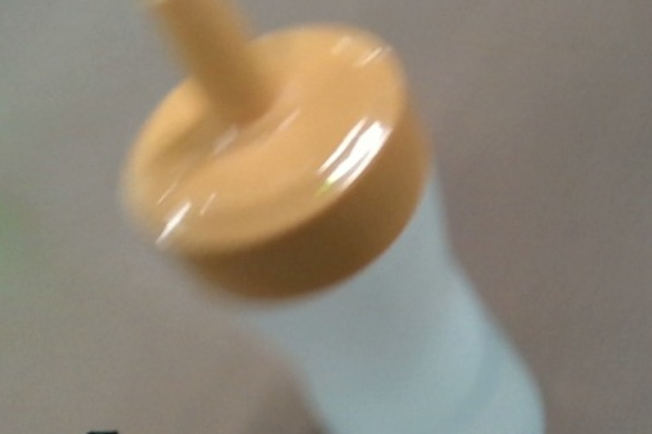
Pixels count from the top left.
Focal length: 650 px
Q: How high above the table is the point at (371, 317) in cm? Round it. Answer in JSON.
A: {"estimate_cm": 13}
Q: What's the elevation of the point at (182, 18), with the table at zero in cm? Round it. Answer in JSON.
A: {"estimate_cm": 18}
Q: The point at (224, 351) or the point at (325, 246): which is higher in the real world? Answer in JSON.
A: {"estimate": "point at (325, 246)"}
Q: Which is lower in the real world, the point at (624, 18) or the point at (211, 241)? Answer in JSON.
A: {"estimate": "point at (624, 18)"}
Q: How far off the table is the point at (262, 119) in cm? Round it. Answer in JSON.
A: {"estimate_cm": 16}
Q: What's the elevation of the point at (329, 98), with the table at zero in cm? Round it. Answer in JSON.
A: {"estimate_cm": 16}
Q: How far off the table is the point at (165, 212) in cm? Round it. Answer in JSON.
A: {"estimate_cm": 16}
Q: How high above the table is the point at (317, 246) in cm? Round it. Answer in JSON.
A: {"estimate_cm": 15}
